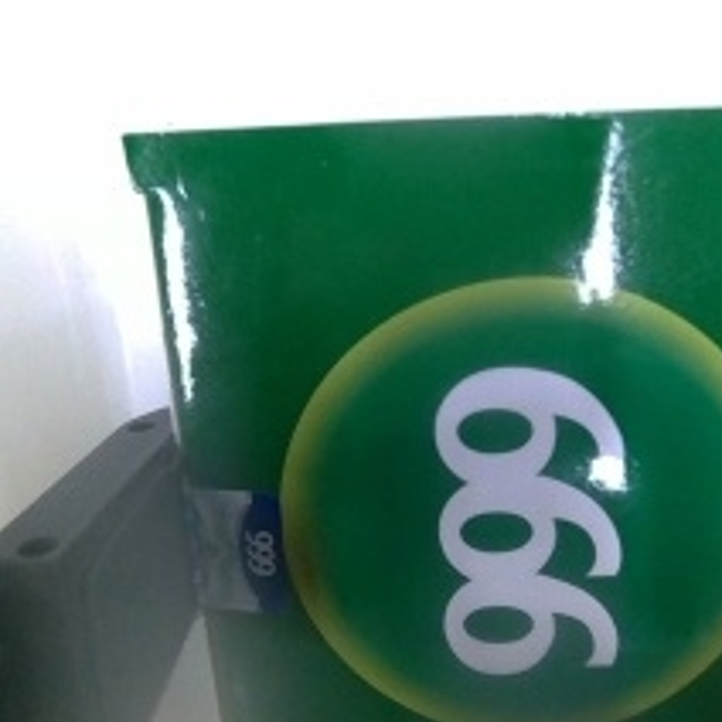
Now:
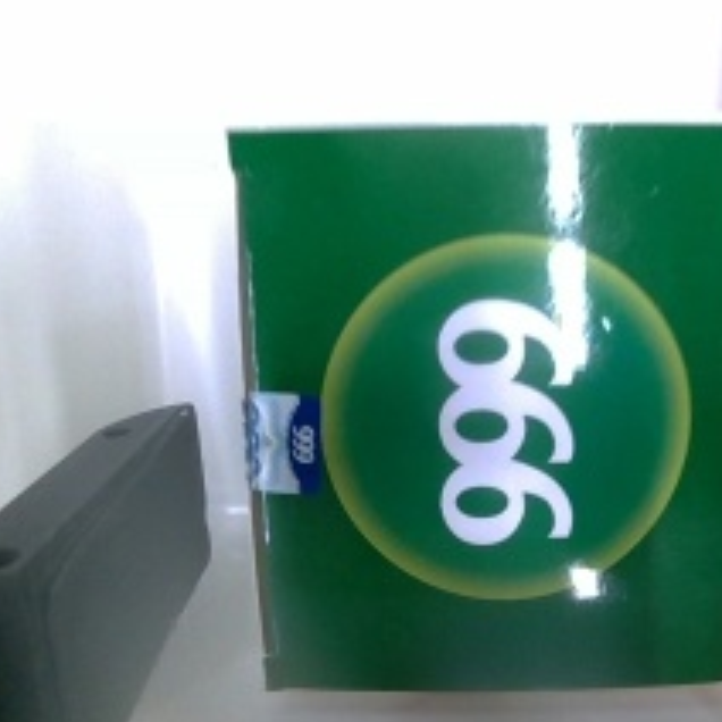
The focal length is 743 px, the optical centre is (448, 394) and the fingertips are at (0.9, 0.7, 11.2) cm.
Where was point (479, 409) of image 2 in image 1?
[493, 511]
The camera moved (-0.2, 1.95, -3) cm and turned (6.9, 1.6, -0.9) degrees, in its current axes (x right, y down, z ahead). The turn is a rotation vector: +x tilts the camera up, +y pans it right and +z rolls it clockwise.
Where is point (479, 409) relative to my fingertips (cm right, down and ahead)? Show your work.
Same point in image 1: (493, 511)
Lens distortion: small
With the camera's turn undone = (493, 511) rotated by (-6.9, -1.6, 0.9) degrees = (471, 605)
Parallax in y = 605 − 409 = 196 px
Pixels from centre = 605 − 394 = 211 px
Depth = (focal length × move down − pixels from centre × move ahead) / parallax = (743 × 1.95 − 211 × (-3)) / 196 = (1448.85 − (-633)) / 196 = 2081.85 / 196 = 10.6 cm
Right of the camera = (x − centre x) × depth / focal length = (479 − 448) × 10.6 / 743 = 0.4 cm
Down from the camera = (y − centre y) × depth / focal length = (409 − 394) × 10.6 / 743 = 0.2 cm
Offset = (right, down, depth) − fingertips = (0.4, 0.2, 10.6) − (0.9, 0.7, 11.2) = (-0.5, -0.5, -0.6) cm
Between the fingers? yes
